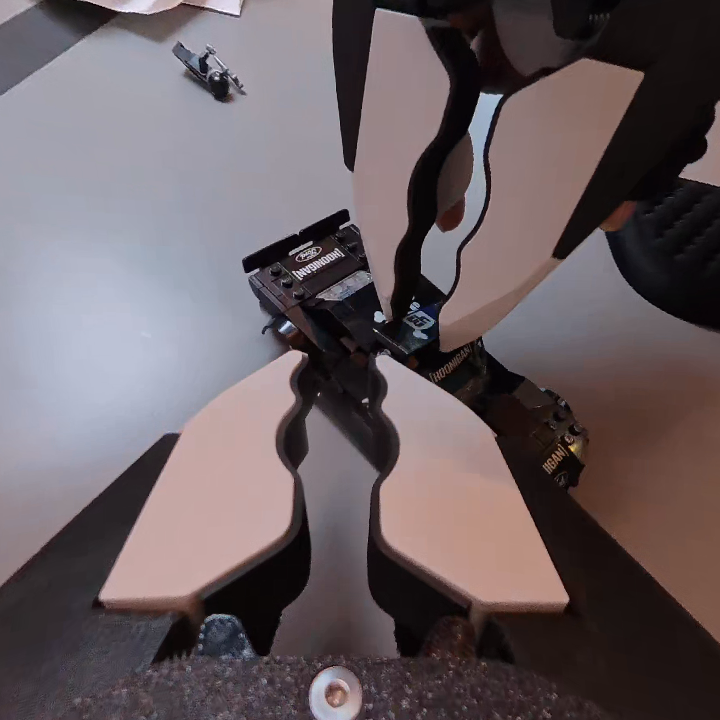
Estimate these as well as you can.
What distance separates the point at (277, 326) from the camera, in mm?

In camera coordinates, the point at (277, 326) has a depth of 183 millimetres.

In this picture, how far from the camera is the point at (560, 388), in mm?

The estimated depth of the point at (560, 388) from the camera is 232 millimetres.

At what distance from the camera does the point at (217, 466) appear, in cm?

The point at (217, 466) has a depth from the camera of 8.3 centimetres.

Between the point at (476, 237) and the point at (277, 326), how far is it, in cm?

Straight-line distance, the point at (277, 326) to the point at (476, 237): 8.9 centimetres.

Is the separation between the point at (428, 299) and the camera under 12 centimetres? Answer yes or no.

No.

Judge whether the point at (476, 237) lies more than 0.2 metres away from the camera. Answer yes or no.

No.

